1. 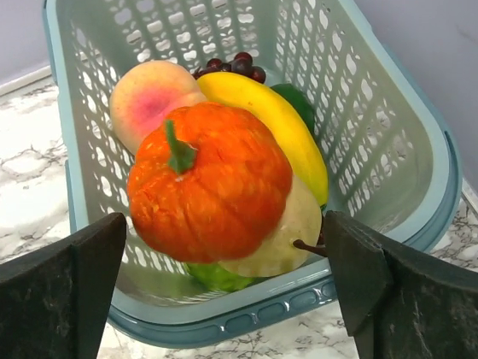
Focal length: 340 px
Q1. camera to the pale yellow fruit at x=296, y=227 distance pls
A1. 18.8 cm

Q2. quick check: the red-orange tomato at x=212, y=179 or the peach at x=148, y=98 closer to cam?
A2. The red-orange tomato

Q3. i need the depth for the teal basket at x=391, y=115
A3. 19.2 cm

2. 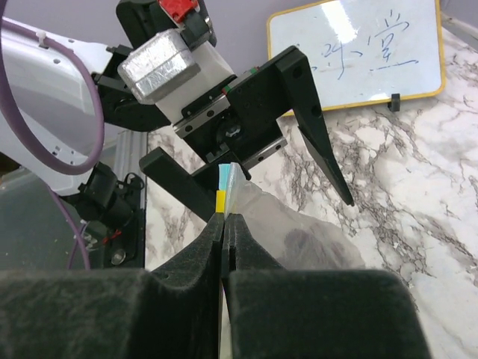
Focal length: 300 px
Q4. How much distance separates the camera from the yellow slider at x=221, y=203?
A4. 14.7 cm

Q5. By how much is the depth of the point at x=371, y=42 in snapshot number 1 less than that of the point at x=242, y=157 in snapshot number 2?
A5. 7.9 cm

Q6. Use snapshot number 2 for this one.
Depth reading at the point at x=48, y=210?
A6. 71.2 cm

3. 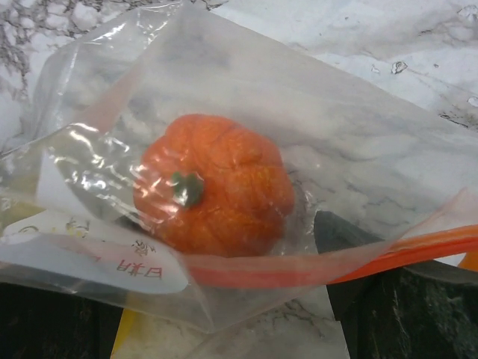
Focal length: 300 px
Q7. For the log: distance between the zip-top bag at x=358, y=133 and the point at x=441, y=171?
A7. 4.4 cm

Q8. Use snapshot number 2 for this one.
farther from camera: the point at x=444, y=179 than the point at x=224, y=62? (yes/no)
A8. Yes

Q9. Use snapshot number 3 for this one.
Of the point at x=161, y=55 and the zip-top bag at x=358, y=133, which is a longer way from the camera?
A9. The point at x=161, y=55

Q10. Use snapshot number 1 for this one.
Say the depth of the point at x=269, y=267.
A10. 19.3 cm

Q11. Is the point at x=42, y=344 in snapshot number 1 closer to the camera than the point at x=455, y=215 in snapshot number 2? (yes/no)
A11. Yes

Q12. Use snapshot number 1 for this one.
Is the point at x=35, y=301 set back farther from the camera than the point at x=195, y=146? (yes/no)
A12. No

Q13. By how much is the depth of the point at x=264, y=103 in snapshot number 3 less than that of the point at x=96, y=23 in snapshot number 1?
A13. 9.2 cm

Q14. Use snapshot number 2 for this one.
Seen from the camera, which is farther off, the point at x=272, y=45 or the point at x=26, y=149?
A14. The point at x=272, y=45

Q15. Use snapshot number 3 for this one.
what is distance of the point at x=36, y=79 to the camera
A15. 26.4 cm

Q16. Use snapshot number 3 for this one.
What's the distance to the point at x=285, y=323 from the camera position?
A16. 15.1 cm

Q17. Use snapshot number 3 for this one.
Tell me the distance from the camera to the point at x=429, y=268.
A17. 7.5 cm

